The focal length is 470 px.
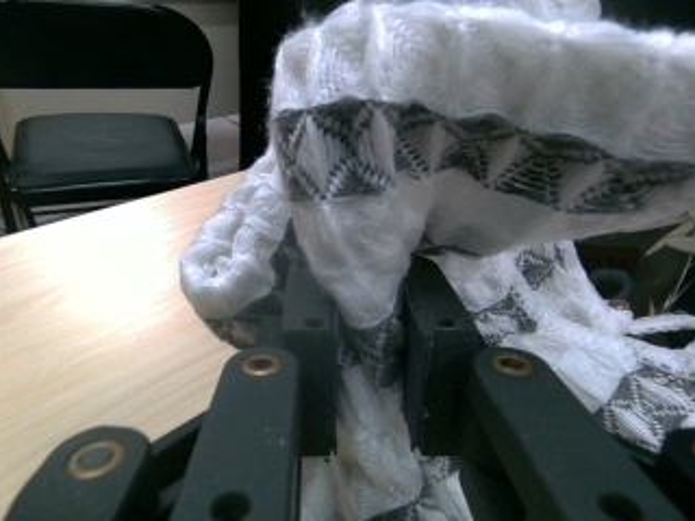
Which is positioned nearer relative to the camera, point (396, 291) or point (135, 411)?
point (396, 291)

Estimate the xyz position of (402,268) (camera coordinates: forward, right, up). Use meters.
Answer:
(0.085, 0.010, -0.001)

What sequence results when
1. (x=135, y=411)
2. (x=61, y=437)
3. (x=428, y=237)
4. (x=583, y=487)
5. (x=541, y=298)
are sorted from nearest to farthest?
(x=583, y=487) → (x=428, y=237) → (x=541, y=298) → (x=61, y=437) → (x=135, y=411)

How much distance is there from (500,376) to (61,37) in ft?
3.218

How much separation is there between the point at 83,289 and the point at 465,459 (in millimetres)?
370

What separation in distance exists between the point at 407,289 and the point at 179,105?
146.8cm

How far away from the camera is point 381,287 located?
0.274 ft

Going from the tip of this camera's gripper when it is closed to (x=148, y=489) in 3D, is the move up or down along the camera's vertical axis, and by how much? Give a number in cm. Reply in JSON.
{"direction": "down", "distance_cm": 2.0}

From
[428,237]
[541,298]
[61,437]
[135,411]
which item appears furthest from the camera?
[135,411]

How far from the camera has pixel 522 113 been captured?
0.069m

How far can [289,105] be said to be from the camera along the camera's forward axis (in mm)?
71

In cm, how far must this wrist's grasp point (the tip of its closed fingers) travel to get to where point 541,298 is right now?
4.5

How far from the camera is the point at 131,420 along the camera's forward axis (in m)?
0.283

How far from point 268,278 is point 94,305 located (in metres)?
0.318

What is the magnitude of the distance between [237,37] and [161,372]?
158.0 centimetres

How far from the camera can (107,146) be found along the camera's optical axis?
1.066 metres

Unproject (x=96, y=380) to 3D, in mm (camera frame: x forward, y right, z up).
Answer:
(300, -166, -80)

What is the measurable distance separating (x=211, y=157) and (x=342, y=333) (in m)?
1.802

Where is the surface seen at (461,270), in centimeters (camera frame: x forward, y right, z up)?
(10.1, 2.4, -0.2)

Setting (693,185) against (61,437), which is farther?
(61,437)

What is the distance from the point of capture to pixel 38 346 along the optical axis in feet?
1.030

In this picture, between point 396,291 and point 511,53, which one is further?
point 396,291

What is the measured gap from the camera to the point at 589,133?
0.068m

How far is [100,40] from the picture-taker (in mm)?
817

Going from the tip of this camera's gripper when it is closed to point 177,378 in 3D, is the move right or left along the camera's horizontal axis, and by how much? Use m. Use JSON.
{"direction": "left", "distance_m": 0.118}

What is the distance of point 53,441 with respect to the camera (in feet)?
0.859

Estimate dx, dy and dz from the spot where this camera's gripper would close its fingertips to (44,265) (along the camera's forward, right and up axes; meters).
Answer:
(0.267, -0.258, 0.003)
